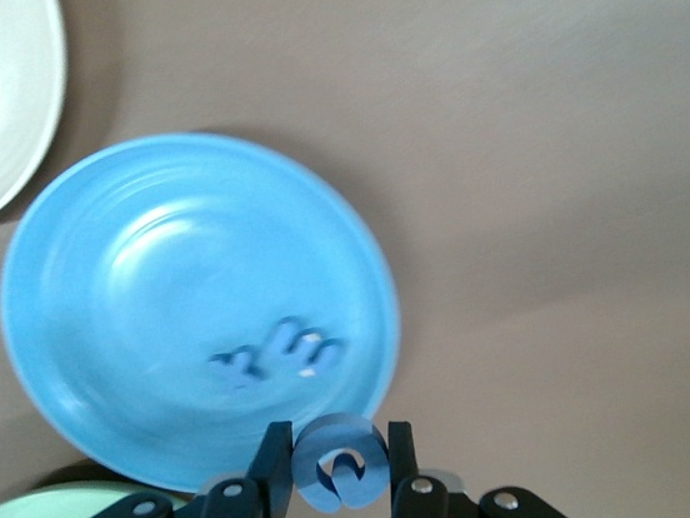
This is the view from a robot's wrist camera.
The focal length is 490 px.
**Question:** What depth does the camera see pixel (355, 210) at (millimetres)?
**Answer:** about 259mm

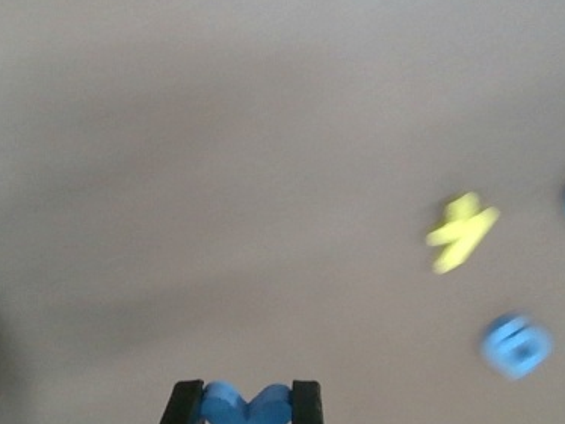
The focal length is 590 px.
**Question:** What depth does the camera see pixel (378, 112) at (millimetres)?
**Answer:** about 268mm

